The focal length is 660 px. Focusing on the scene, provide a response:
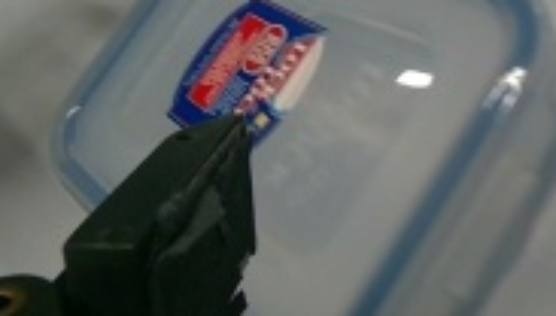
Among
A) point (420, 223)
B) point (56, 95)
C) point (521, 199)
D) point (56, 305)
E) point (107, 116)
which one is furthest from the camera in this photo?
point (56, 95)

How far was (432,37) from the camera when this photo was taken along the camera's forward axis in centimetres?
12.8

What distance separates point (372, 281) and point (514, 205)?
0.193ft

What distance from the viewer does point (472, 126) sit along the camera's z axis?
116 mm

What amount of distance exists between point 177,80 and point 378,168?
2.61 inches

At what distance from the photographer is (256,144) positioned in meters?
0.15

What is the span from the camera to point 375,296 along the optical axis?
11.7cm

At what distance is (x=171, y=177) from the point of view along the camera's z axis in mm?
84

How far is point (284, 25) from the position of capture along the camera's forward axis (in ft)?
0.51

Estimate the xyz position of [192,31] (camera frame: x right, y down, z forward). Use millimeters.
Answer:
(-21, -32, 176)

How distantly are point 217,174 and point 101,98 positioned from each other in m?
0.11

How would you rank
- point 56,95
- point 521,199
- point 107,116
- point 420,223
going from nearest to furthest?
point 420,223
point 521,199
point 107,116
point 56,95

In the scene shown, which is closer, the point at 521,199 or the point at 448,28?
the point at 448,28

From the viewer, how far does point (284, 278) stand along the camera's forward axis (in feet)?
0.43

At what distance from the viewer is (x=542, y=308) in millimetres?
145

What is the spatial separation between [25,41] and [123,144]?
0.19 meters

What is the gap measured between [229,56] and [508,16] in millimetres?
69

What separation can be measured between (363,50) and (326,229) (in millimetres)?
38

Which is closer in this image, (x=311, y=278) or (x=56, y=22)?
(x=311, y=278)

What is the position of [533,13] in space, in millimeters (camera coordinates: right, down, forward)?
(47, -27, 116)

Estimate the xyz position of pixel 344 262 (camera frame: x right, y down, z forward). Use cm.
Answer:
(1.3, 1.9, 12.3)

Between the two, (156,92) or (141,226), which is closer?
(141,226)

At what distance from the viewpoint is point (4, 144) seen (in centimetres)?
31.4
